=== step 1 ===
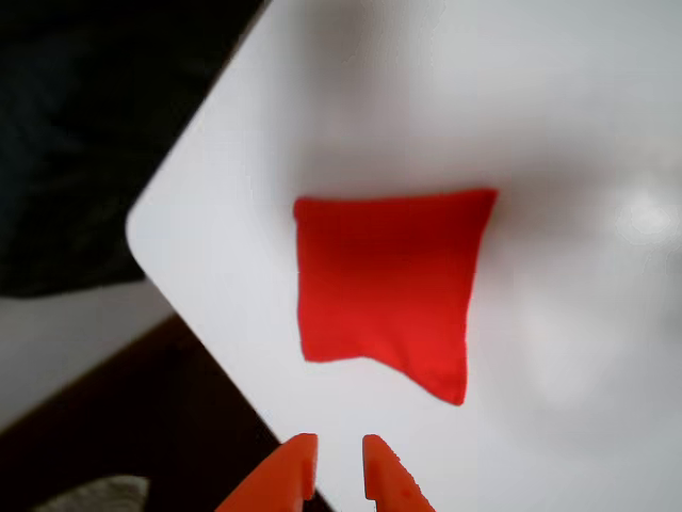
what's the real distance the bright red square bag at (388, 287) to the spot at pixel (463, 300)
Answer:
About 4.3 cm
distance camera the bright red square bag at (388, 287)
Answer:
About 22.2 cm
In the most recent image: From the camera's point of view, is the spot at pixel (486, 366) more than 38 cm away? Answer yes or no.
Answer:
No
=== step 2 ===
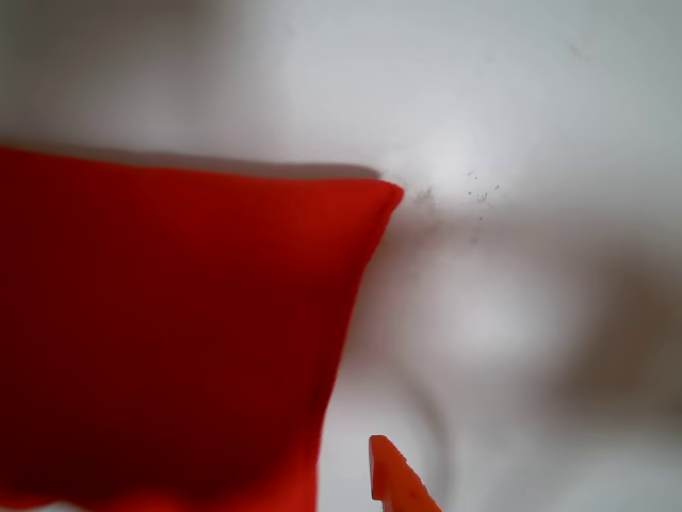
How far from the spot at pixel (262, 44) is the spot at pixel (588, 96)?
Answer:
About 9.3 cm
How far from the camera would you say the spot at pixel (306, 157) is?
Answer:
About 10.6 cm
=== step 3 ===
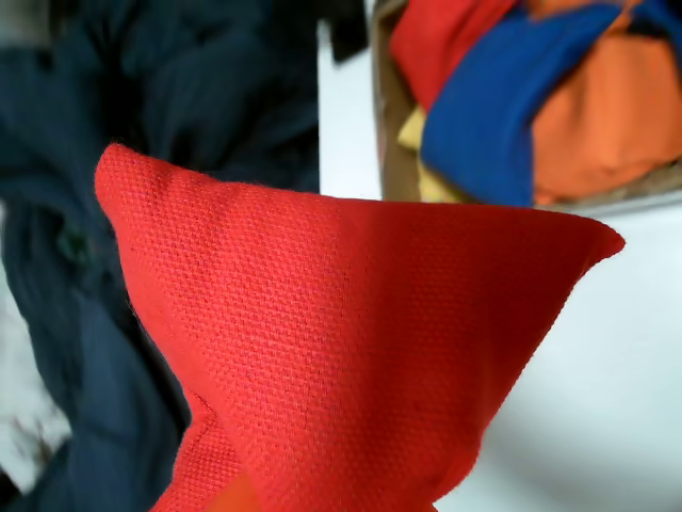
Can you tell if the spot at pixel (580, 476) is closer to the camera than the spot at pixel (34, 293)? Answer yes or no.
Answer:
Yes
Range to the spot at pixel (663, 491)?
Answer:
About 23.3 cm
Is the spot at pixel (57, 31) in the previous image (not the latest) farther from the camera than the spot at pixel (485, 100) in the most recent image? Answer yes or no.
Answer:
No
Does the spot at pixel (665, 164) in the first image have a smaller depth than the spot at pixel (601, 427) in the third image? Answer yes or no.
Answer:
Yes
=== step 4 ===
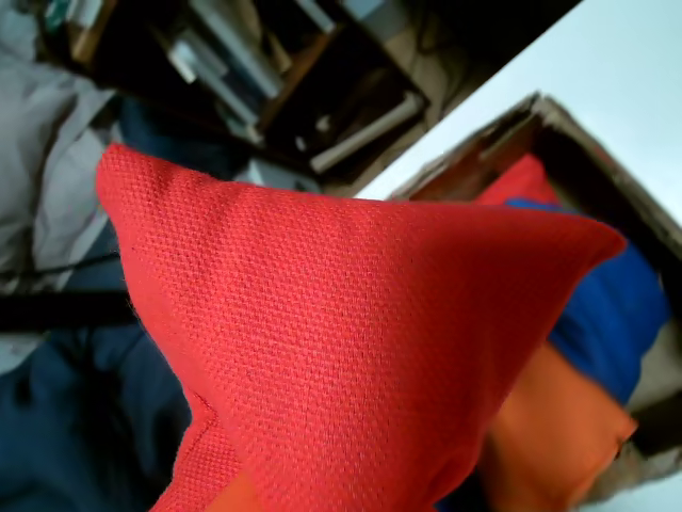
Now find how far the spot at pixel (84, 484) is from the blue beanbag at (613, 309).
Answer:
About 52.9 cm
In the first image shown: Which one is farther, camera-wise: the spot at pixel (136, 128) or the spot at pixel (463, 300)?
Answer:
The spot at pixel (136, 128)
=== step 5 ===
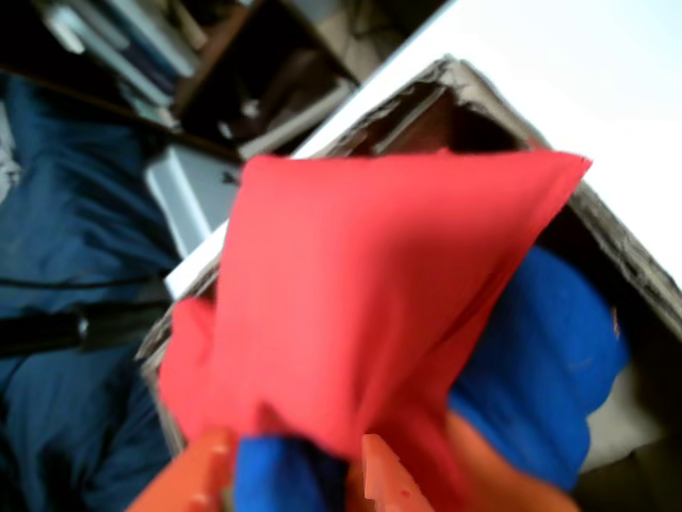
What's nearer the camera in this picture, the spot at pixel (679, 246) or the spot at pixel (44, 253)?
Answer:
The spot at pixel (679, 246)
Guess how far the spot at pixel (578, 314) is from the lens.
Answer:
About 10.1 cm
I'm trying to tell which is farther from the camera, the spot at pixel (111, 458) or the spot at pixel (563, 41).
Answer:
The spot at pixel (111, 458)
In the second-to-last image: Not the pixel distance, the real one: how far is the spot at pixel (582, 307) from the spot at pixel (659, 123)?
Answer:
About 14.4 cm
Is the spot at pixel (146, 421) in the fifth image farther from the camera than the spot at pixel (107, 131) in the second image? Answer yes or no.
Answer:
Yes
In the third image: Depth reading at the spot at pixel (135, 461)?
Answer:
About 51.2 cm
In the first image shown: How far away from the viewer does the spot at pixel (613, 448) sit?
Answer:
About 21.4 cm
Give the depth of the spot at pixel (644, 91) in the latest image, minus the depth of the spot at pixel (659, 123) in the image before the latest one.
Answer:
-5.4 cm
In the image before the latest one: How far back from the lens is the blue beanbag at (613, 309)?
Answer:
About 14.6 cm
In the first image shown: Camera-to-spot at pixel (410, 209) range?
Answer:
About 20.5 cm
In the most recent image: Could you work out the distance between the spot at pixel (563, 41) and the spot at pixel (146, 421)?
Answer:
About 41.6 cm
